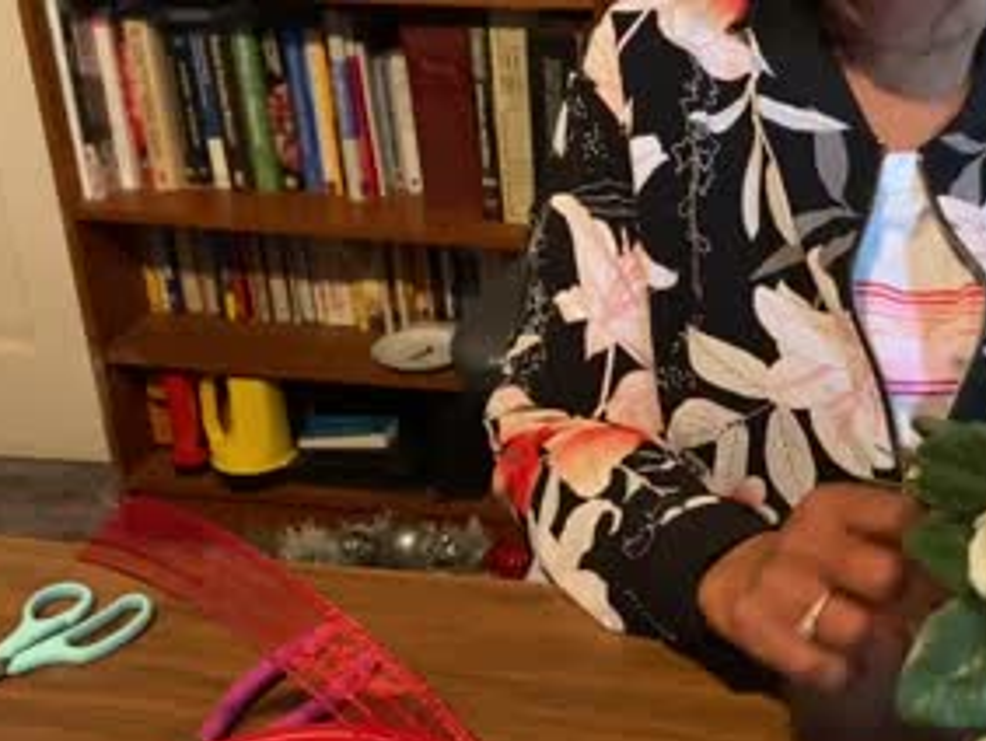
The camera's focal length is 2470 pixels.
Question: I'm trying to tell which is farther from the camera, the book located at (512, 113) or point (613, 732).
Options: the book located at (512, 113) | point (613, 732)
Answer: the book located at (512, 113)

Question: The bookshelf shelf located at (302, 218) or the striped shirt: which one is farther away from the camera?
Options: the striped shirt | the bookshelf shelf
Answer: the bookshelf shelf

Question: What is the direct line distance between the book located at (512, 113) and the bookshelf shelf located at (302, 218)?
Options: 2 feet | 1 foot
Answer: 1 foot

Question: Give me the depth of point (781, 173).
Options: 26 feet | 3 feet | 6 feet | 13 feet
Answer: 6 feet

